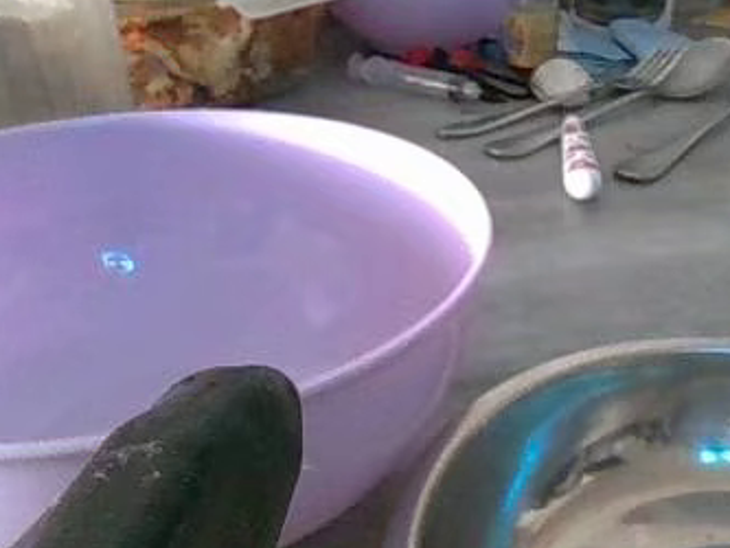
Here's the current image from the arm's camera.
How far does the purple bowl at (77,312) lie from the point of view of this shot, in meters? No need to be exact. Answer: The purple bowl at (77,312) sits about 0.23 m away.
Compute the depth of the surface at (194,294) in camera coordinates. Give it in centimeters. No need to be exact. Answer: Depth: 23 cm.
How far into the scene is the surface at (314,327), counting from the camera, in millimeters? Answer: Roughly 219 mm from the viewpoint.
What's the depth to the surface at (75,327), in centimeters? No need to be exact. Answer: 22 cm or so.
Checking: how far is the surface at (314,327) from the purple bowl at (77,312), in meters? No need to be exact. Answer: 0.06 m or so.
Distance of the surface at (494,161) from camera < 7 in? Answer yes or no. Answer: No.
